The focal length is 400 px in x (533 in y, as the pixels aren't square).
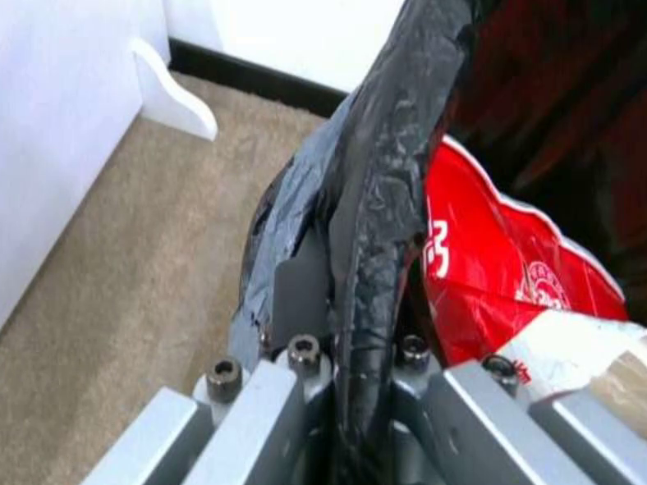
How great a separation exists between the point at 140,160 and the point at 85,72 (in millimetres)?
139

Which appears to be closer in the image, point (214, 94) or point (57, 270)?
point (57, 270)

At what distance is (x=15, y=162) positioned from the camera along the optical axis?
44.8cm

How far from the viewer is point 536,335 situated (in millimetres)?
144

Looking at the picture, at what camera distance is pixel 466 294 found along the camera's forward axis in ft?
0.50

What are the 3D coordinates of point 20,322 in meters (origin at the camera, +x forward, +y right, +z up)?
(0.490, -0.393, -0.078)

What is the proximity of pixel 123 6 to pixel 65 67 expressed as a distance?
0.14 m

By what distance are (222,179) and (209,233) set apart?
0.09 m

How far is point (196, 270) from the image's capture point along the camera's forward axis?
1.889ft

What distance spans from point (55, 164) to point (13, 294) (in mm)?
136

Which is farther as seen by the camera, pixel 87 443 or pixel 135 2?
pixel 135 2

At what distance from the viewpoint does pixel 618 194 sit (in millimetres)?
212

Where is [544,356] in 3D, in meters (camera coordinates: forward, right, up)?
(0.141, 0.075, -0.029)

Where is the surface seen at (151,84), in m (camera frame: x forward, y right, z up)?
(0.658, -0.289, 0.199)

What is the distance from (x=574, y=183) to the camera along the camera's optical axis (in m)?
0.21

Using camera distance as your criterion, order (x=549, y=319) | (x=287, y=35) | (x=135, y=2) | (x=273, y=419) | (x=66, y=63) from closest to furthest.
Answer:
(x=273, y=419)
(x=549, y=319)
(x=66, y=63)
(x=135, y=2)
(x=287, y=35)

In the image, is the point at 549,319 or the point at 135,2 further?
the point at 135,2

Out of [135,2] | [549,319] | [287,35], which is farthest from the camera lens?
[287,35]

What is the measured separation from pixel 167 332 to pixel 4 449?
202mm

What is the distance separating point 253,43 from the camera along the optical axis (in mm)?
714

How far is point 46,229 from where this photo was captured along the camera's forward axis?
51.5 cm

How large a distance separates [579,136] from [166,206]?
1.824 ft

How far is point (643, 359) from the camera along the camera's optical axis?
13.6cm
